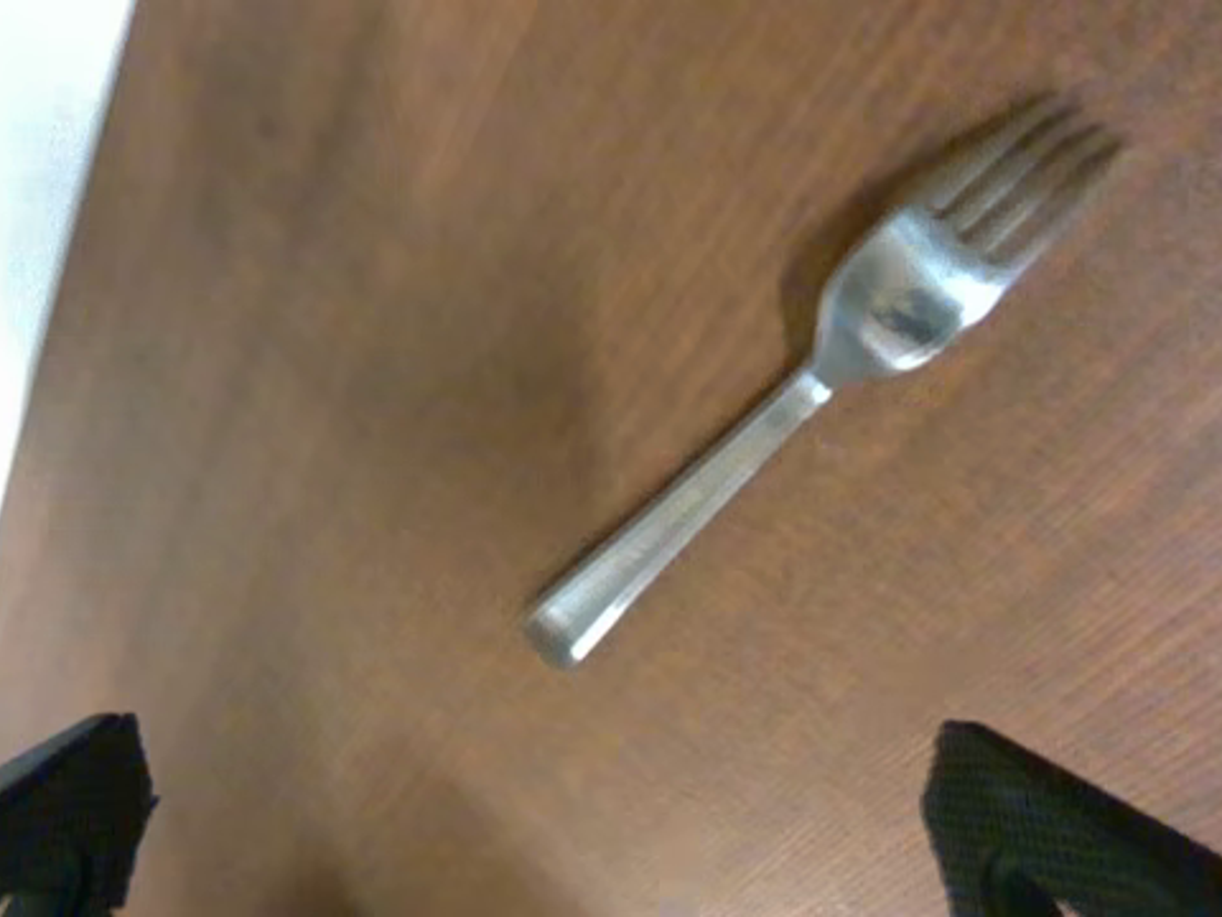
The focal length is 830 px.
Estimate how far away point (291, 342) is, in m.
0.279
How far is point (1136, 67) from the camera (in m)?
0.157
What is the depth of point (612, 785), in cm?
25.1
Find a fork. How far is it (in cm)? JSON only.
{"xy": [953, 245], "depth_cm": 16.6}
